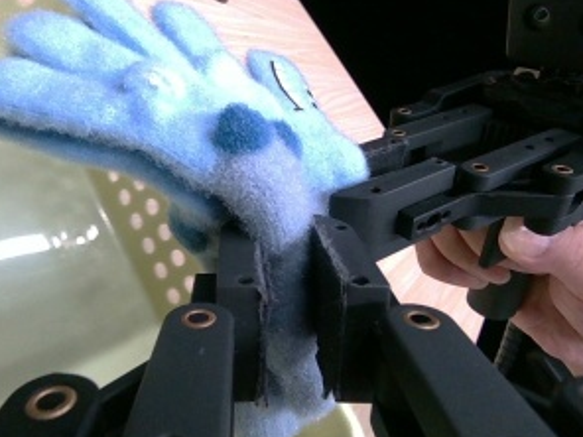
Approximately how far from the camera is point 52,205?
0.215 meters

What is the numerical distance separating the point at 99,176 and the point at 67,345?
0.095 meters

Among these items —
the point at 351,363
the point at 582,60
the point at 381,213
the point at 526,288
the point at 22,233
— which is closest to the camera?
the point at 351,363

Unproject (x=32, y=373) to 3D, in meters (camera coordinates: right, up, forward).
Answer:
(-0.112, -0.067, 0.173)

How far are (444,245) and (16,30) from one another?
19.6 cm

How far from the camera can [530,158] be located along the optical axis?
149mm

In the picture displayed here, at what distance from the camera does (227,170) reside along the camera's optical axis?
8.6 cm

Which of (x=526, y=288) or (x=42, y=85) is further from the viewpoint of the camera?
(x=526, y=288)

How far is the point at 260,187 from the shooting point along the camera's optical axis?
0.087m

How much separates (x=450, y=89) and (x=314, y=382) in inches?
5.97

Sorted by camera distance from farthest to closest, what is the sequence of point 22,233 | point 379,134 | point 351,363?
point 379,134 → point 22,233 → point 351,363

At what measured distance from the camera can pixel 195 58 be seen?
0.346ft

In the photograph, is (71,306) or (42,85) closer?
(42,85)

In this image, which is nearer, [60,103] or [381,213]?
[60,103]

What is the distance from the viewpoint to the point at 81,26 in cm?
9.5

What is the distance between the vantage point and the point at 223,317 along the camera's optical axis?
62 mm

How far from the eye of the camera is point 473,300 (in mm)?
246

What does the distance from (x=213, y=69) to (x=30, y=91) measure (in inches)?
1.65

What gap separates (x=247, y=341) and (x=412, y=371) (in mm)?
28

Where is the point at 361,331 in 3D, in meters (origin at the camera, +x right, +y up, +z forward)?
(0.011, -0.018, 0.070)

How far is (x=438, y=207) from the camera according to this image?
139 mm

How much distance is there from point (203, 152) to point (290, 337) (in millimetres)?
42

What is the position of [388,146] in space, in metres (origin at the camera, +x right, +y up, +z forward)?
(0.035, 0.026, 0.162)
